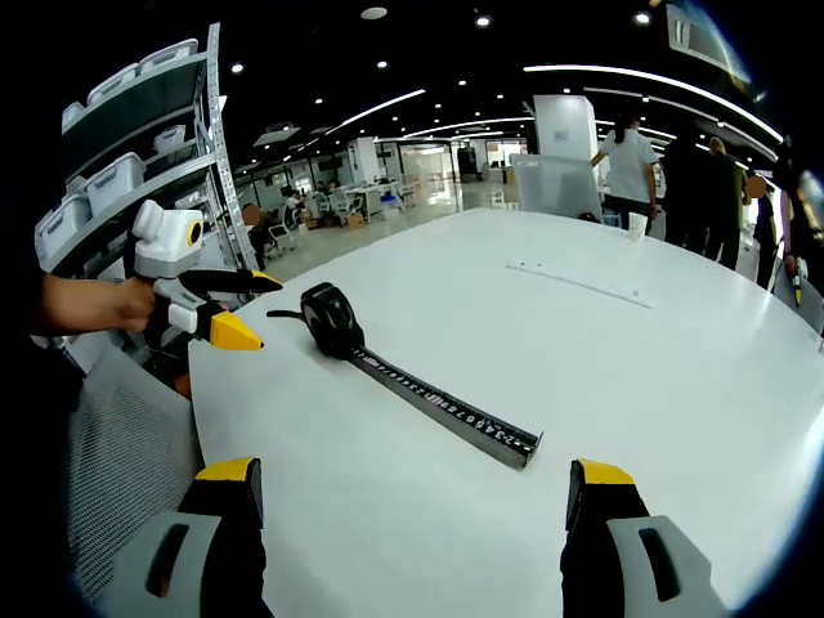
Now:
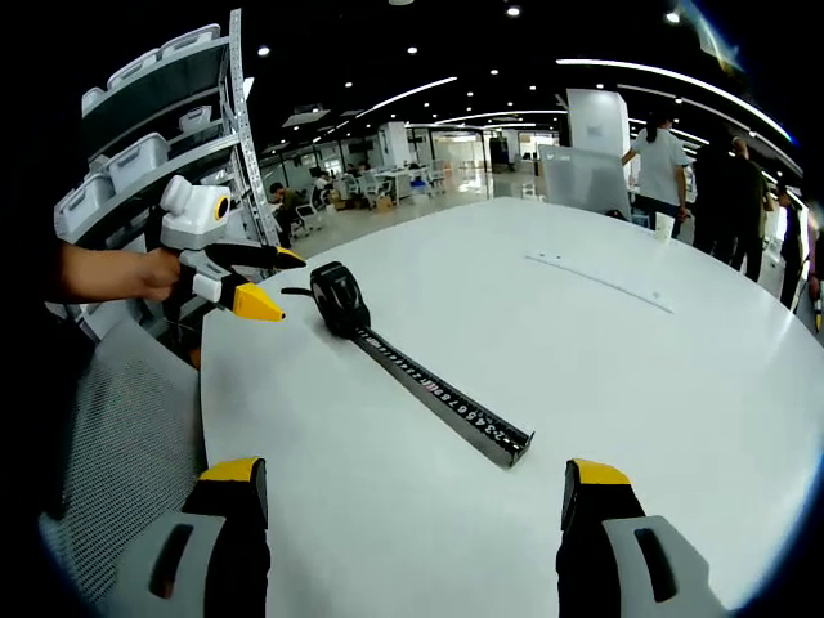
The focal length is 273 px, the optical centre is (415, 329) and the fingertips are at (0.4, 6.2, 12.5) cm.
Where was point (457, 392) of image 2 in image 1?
[463, 403]
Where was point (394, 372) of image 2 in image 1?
[395, 389]
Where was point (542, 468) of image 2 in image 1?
[548, 468]
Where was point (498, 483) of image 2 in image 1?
[506, 486]
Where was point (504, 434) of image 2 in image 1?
[514, 438]
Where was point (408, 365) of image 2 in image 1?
[410, 381]
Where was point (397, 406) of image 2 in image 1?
[398, 420]
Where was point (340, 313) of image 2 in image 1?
[335, 334]
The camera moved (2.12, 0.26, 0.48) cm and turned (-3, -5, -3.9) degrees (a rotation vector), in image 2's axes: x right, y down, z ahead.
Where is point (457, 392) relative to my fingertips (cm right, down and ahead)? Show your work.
In image 1: (463, 403)
Lens distortion: small
Without the rotation = (463, 403) rotated by (3, 5, 3.9) degrees = (482, 393)
Disparity in x = 482 - 457 = 25 px
Pixels from centre = 482 - 415 = 67 px
Depth = (focal length * move right - pixels from centre * move ahead) / disparity = (273 * 2.12 - 67 * 0.48) / 25 = (578.76 - 32.16) / 25 = 546.6 / 25 = 21.9 cm
Right of the camera: about 3.5 cm
Down from the camera: about 5.2 cm
Offset = (right, down, depth) - fingertips = (3.5, 5.2, 21.9) - (0.4, 6.2, 12.5) = (3.1, -1.0, 9.4) cm
Would the fingertips close on that exact spot? no
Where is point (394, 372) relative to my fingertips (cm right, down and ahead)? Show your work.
In image 1: (395, 389)
Lens distortion: small
Without the rotation = (395, 389) rotated by (3, 5, 3.9) degrees = (415, 373)
Disparity in x = 415 - 394 = 21 px
Pixels from centre = 415 - 415 = 0 px
Depth = (focal length * move right - pixels from centre * move ahead) / disparity = (273 * 2.12 - 0 * 0.48) / 21 = (578.76 - 0) / 21 = 578.76 / 21 = 27.6 cm
Right of the camera = (x - centre x) * depth / focal length = (394 - 415) * 27.6 / 273 = -2.1 cm
Down from the camera = (y - centre y) * depth / focal length = (372 - 329) * 27.6 / 273 = 4.3 cm
Offset = (right, down, depth) - fingertips = (-2.1, 4.3, 27.6) - (0.4, 6.2, 12.5) = (-2.5, -1.9, 15.1) cm
Would the fingertips close on that exact spot? no
